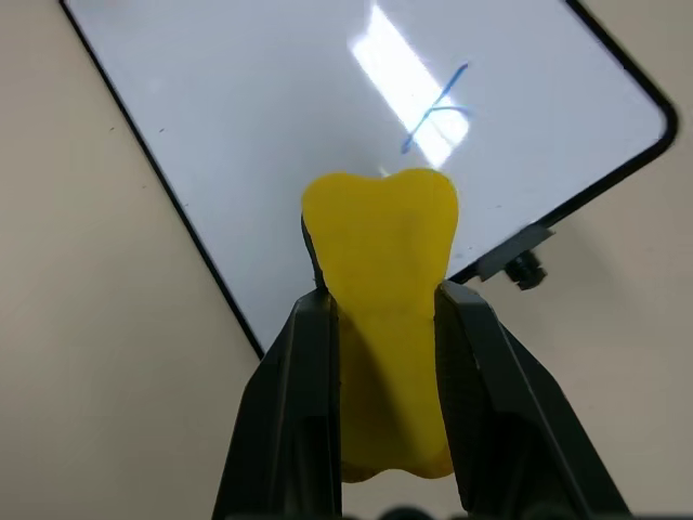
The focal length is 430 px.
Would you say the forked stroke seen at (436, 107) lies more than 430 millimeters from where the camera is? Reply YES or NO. NO.
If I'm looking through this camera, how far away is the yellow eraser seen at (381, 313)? 95 millimeters.
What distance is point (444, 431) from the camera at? 92 millimeters.
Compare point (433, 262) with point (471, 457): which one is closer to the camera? Point (471, 457).
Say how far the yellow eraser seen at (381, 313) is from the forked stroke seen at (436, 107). 129 millimeters.
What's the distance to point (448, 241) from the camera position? 97 millimeters.
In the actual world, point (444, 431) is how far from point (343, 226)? 50 millimeters.
